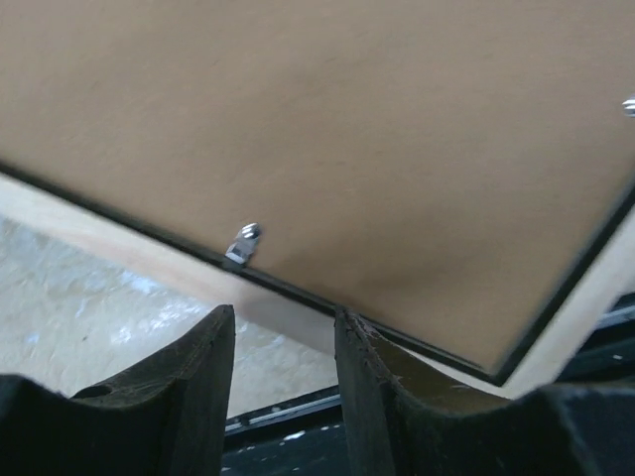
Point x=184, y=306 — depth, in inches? The depth is 7.2 inches.
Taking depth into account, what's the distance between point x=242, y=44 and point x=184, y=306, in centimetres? Straight line: 10.7 centimetres.
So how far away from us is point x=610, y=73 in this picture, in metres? Roughly 0.143 metres.
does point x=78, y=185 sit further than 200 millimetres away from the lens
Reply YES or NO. NO.
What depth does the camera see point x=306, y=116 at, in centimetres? Maybe 14.6 centimetres.
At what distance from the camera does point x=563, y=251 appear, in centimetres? Its depth is about 16.0 centimetres.
